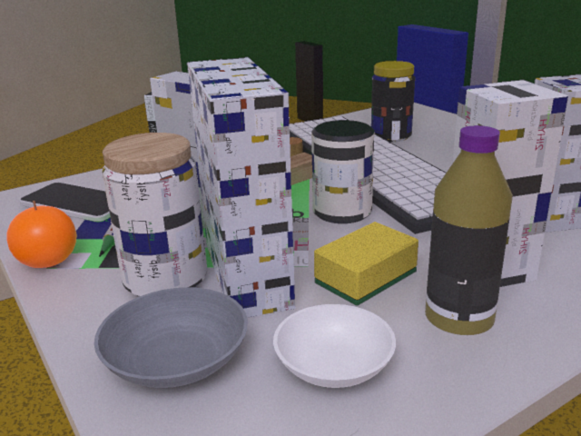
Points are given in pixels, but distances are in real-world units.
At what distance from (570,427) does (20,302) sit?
1318mm

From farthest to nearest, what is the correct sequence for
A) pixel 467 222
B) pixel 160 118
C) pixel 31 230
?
1. pixel 160 118
2. pixel 31 230
3. pixel 467 222

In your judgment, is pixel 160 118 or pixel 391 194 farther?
pixel 391 194

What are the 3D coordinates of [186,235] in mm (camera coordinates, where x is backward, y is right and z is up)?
(-561, -98, -17)

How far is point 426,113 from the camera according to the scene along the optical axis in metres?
1.132

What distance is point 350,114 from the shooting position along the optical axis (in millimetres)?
1142

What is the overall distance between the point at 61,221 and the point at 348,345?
33.3 centimetres

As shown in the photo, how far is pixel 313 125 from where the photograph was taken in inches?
40.47

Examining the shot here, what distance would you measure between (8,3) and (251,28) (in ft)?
5.450

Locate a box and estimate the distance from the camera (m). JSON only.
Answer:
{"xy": [245, 181], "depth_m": 0.491}

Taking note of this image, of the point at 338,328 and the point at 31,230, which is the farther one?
the point at 31,230

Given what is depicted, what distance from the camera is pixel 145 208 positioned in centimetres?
53.2

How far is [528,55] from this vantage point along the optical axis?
3.578 m

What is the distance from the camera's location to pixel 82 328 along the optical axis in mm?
543

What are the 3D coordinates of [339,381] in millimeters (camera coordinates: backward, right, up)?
(-431, 36, -118)

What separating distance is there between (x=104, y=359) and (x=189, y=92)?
0.311 meters

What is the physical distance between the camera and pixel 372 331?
1.633ft

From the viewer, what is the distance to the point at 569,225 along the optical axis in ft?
2.242
